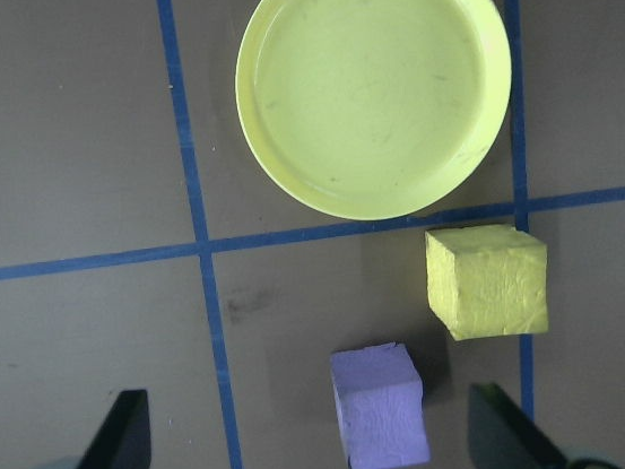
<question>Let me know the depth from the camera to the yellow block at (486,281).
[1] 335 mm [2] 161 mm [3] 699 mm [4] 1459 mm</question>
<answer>1</answer>
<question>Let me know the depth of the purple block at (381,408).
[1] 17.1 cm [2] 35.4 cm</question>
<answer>2</answer>
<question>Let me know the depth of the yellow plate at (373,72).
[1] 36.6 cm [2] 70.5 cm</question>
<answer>1</answer>
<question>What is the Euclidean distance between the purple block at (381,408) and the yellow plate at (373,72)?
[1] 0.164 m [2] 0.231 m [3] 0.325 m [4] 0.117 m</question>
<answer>2</answer>
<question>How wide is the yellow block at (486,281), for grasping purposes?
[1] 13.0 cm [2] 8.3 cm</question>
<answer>2</answer>
